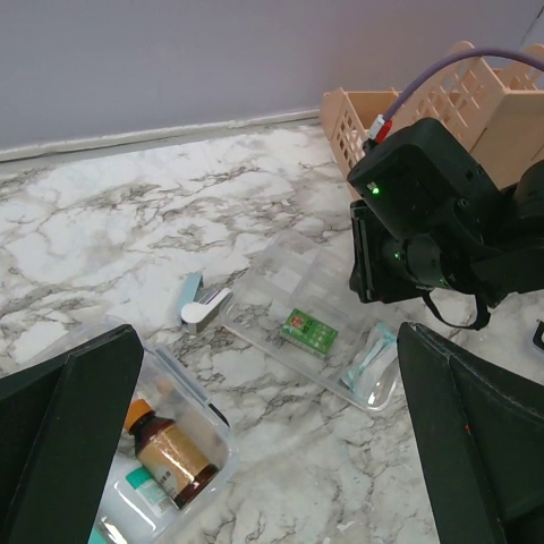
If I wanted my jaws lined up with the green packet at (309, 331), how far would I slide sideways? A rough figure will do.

right: 3 cm

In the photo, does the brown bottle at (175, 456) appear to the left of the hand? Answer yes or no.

yes

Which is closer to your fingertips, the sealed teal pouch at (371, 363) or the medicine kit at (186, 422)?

the medicine kit

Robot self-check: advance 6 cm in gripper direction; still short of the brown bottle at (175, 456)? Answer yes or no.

no

